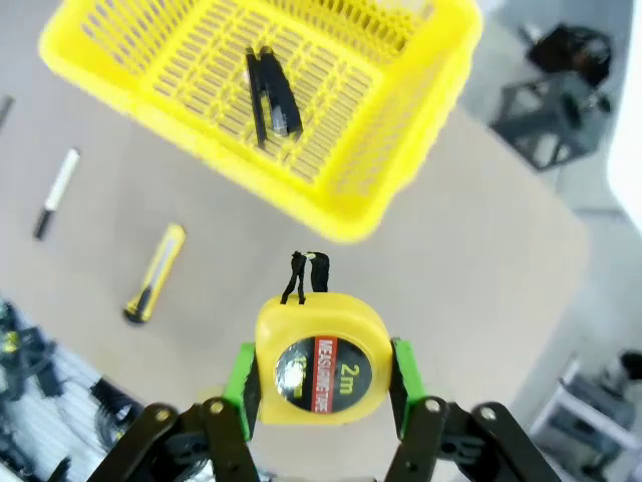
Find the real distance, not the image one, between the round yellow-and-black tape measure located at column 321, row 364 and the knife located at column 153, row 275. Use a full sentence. Measured point to point, the round yellow-and-black tape measure located at column 321, row 364 and the knife located at column 153, row 275 are 14.7 in apart.
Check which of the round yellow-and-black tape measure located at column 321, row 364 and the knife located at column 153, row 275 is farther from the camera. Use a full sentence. As for the round yellow-and-black tape measure located at column 321, row 364 and the knife located at column 153, row 275, the farther away is the knife.
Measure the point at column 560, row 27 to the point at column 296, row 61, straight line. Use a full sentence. Measured point to point, the point at column 560, row 27 and the point at column 296, row 61 are 60.6 in apart.
